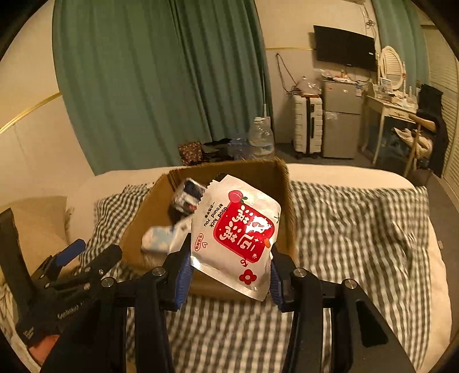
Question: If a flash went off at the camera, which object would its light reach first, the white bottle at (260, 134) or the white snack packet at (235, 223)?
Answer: the white snack packet

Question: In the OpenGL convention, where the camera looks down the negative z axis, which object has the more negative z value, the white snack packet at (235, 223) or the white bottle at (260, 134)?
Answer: the white bottle

